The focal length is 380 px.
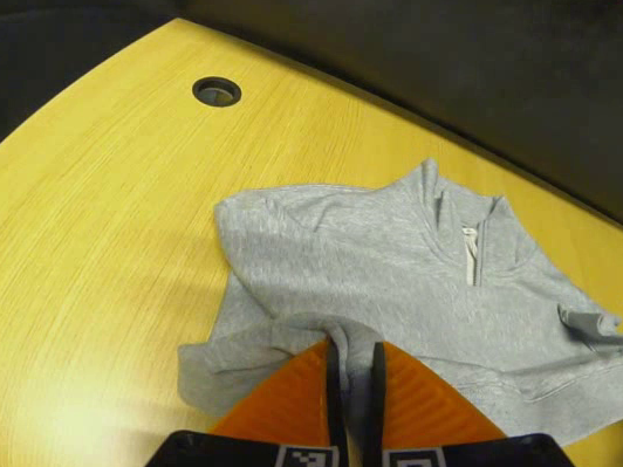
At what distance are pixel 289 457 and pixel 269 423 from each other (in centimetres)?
2.1

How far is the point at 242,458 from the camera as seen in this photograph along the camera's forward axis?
2.88 inches

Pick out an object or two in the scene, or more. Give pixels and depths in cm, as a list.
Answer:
- black booth wall [433,20]: 30.5 cm
- yellow wooden table [83,252]: 23.2 cm
- grey zip-neck sweatshirt [375,265]: 29.0 cm

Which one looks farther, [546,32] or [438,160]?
[438,160]

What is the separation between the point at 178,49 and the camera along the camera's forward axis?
1.254 feet

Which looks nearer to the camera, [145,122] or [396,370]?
[396,370]

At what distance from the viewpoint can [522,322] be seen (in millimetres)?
304

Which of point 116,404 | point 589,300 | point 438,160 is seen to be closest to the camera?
point 116,404

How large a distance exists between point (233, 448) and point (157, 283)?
18.5cm

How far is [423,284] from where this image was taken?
0.970 feet

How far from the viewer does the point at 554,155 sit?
0.42 meters

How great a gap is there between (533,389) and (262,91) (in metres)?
0.43

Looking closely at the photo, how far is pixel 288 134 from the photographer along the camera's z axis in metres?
0.37

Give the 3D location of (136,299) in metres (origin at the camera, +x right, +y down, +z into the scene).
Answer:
(-0.118, 0.052, 0.230)

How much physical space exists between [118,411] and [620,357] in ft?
1.41

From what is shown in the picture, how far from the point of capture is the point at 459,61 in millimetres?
342

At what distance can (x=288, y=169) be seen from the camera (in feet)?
1.13

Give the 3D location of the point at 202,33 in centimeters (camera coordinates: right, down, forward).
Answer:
(-15.5, -28.9, 41.2)
